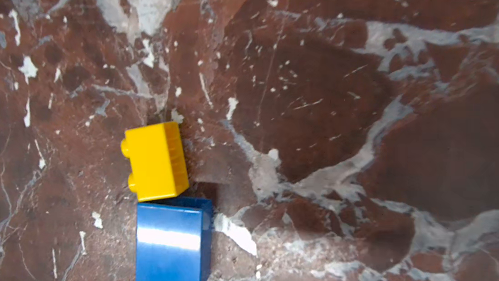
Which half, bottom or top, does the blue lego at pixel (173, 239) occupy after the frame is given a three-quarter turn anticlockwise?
top
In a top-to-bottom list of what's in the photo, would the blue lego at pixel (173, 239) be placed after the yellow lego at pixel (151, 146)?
yes
